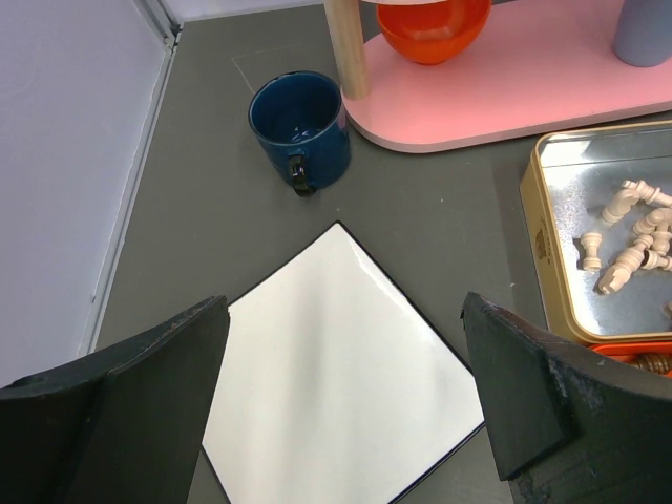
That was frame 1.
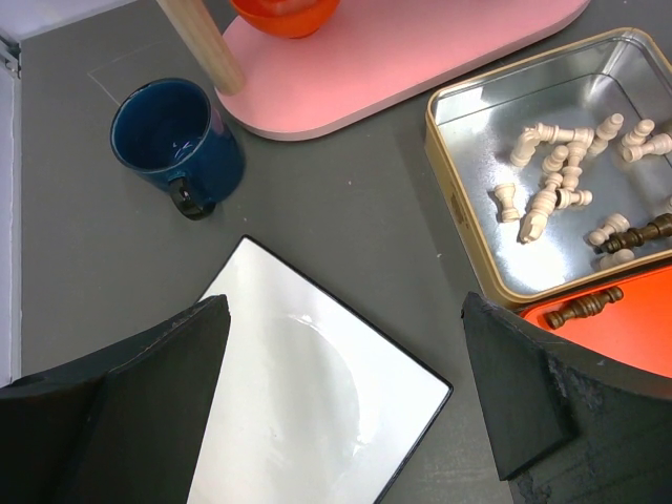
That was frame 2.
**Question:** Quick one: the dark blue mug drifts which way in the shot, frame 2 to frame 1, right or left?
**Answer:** Right.

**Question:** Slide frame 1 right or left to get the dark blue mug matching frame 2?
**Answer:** Left.

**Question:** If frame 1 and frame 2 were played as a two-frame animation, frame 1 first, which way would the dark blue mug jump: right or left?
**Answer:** Left.

